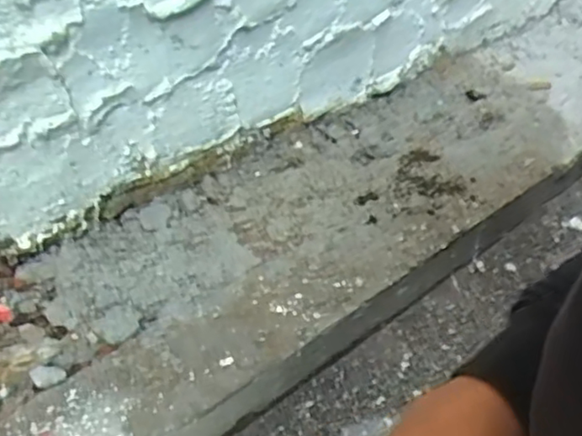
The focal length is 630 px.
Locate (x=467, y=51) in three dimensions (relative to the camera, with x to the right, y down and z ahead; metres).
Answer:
(0.246, -0.232, 0.884)

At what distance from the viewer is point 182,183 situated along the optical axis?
651 millimetres

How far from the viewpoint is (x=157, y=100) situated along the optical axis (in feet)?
1.92

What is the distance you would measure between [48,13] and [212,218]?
239 millimetres

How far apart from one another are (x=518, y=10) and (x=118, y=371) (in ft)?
2.51

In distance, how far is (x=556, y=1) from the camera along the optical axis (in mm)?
978

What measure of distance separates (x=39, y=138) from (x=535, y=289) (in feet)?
1.29

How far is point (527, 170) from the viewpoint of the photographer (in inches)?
27.34

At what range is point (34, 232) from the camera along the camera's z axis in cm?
56.5

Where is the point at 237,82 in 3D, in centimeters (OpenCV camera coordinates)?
(-5.4, -13.6, 64.1)

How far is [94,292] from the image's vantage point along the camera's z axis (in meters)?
0.56

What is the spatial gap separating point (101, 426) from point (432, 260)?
1.066 ft

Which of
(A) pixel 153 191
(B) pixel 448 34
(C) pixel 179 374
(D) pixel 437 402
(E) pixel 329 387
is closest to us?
(D) pixel 437 402

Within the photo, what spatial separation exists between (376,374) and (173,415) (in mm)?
189

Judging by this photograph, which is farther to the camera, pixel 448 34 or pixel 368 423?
pixel 448 34

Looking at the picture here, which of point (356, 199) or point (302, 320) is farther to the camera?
point (356, 199)

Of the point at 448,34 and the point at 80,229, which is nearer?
the point at 80,229

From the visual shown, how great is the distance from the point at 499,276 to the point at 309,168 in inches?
9.10

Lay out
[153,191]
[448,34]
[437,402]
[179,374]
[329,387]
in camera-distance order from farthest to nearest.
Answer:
[448,34], [153,191], [329,387], [179,374], [437,402]

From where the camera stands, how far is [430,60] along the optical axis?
2.743 ft

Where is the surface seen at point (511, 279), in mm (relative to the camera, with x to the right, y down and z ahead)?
(228, 63, 651)

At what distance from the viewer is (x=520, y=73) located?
0.87 meters

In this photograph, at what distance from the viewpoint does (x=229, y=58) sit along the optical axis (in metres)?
0.62
